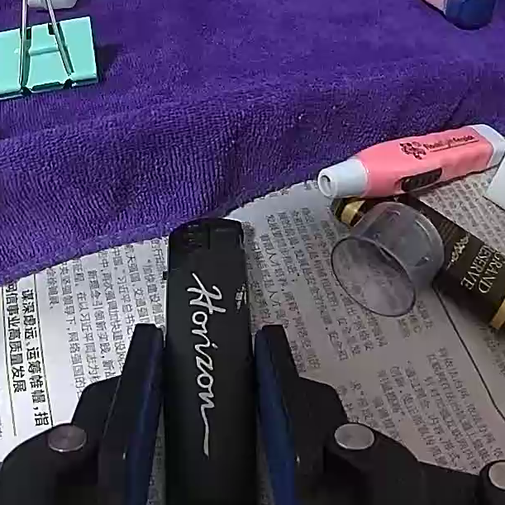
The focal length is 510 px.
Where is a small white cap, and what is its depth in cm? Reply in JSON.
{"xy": [345, 178], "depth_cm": 13.8}
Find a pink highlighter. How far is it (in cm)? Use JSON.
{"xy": [414, 164], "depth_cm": 14.5}
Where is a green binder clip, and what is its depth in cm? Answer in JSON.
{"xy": [51, 55], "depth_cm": 18.5}
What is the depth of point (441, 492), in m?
0.07
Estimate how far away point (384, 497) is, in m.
0.06
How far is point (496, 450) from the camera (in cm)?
10.5
